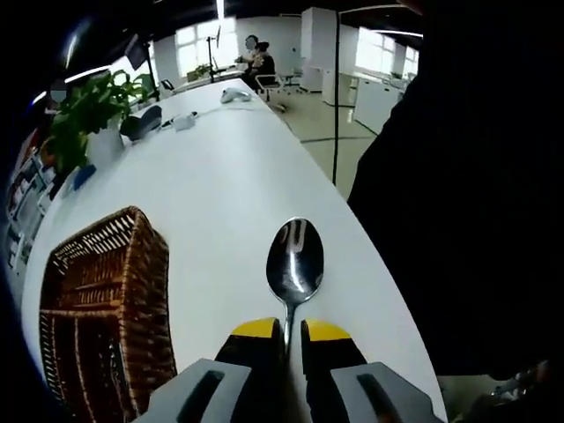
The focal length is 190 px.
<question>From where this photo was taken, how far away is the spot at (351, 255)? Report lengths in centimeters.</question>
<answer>15.6</answer>
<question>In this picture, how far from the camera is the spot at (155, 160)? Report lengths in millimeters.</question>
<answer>271</answer>
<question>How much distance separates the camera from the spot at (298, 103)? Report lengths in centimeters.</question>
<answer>266.1</answer>
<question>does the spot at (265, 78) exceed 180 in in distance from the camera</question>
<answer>No</answer>
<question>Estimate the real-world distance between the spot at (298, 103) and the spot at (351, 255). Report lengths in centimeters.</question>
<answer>331.4</answer>
